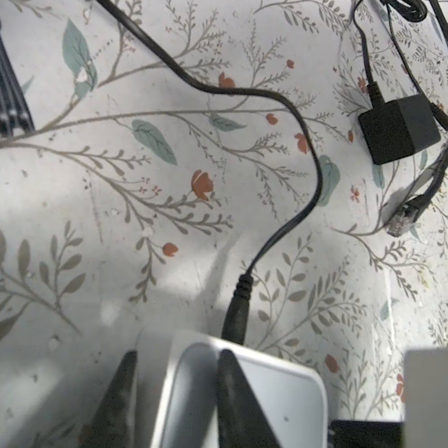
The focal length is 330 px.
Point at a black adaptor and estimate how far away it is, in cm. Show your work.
Position in the image: (399, 127)
Edges: (390, 101), (408, 156)
Size in the image = √((408 - 390)² + (156 - 101)²) = 58 px
Physical size ≈ 3.4 cm
Depth = focal length × physical size / size in the image = 330 × 3.4 / 58 = 19.3 cm
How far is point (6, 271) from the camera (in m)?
0.09
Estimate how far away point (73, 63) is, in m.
0.12
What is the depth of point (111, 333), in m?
0.11
